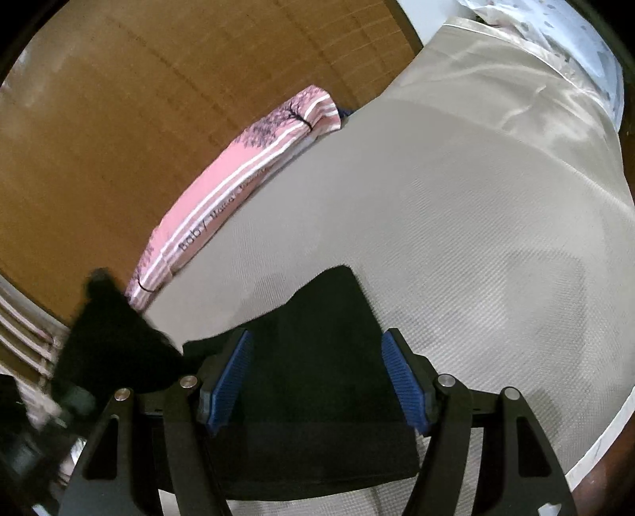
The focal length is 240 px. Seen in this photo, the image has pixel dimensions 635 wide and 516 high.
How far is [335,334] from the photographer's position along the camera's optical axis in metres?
0.226

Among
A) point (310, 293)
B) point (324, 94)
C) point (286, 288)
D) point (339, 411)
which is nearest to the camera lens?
point (339, 411)

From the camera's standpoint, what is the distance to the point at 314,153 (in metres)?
0.455

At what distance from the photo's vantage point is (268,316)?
0.290 metres

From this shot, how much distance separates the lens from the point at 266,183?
0.506 metres

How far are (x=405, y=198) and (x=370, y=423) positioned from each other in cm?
23.9

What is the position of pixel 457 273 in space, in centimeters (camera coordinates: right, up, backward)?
(12.6, -0.3, -19.1)

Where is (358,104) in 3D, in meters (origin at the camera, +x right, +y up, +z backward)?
(0.124, 0.468, -0.570)

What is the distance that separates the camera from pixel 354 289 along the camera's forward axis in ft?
0.782

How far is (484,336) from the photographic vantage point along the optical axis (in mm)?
152

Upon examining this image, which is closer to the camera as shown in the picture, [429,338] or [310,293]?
[429,338]

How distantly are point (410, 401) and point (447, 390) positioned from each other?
0.046ft

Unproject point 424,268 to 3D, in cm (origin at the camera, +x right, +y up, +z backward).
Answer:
(10.2, 0.1, -21.3)

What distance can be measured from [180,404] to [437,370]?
0.576ft

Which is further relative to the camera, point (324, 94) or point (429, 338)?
point (324, 94)

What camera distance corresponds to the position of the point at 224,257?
44.9 cm

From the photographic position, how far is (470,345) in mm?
156

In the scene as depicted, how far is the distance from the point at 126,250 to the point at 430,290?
0.913 meters

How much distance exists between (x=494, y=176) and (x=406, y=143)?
0.508ft

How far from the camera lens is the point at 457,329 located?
169 millimetres

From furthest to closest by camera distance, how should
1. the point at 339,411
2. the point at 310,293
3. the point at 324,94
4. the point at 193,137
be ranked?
the point at 193,137 → the point at 324,94 → the point at 310,293 → the point at 339,411

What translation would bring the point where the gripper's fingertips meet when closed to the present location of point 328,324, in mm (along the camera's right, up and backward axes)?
(12, -17, -106)

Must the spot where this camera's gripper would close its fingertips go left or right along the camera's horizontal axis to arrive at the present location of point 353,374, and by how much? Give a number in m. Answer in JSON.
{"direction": "right", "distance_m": 0.031}

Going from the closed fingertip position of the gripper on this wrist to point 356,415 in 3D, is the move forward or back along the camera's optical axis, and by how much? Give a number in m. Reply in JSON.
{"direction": "forward", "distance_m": 0.039}

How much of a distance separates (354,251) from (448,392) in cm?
21.6

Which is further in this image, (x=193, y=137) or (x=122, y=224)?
(x=122, y=224)

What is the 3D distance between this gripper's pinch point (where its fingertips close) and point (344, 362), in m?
0.092
